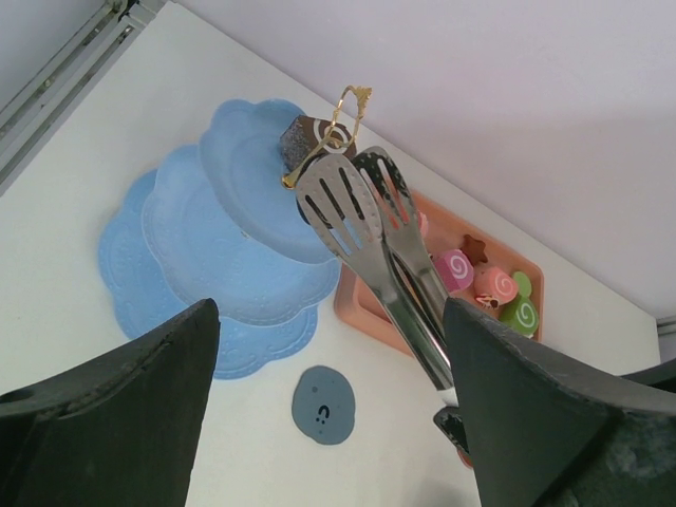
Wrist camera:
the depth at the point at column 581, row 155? 68 cm
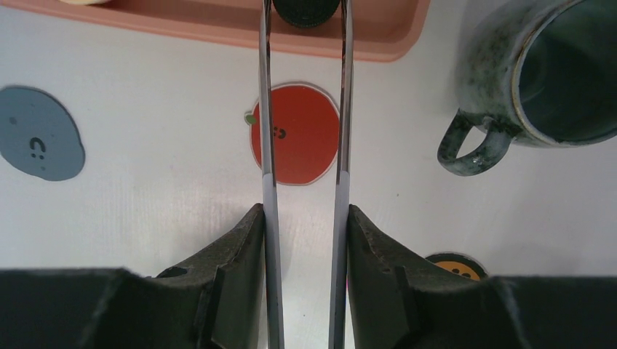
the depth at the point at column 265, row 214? 13 cm
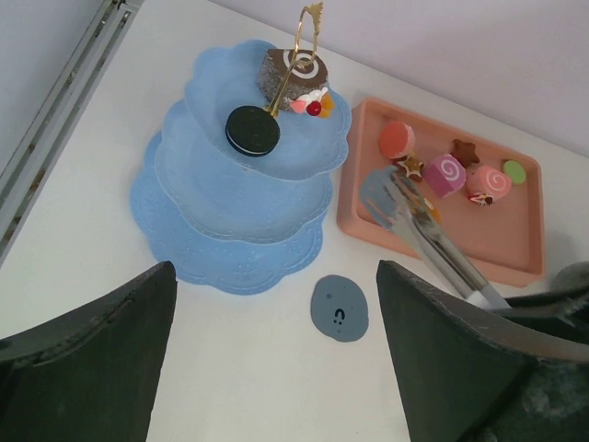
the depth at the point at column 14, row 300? 42 cm
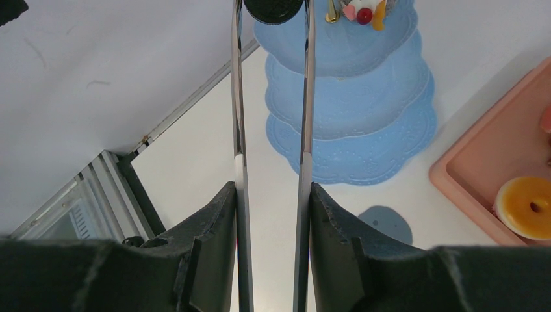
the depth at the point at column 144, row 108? 58 cm
